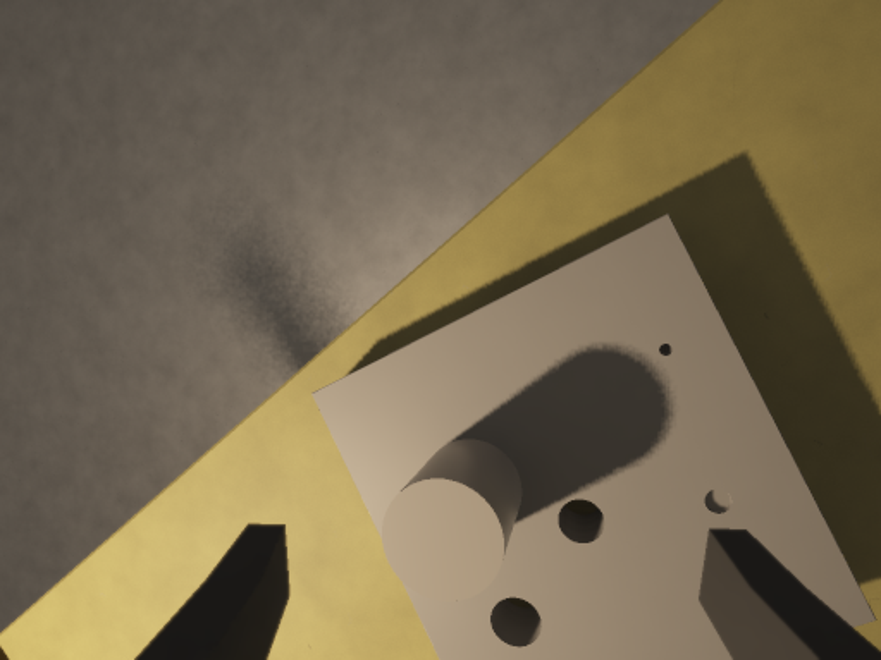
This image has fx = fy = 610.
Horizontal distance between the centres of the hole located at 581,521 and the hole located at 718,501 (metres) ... 0.067 metres
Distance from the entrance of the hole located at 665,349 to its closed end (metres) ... 0.010 metres
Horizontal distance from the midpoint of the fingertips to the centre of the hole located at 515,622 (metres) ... 0.132 metres
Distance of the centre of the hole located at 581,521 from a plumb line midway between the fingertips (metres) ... 0.073 metres
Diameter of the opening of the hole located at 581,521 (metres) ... 0.024 metres
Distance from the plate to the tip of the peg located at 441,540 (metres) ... 0.069 metres
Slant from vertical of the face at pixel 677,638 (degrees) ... 90 degrees
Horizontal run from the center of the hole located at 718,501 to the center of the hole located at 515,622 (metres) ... 0.124 metres
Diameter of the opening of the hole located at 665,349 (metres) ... 0.006 metres
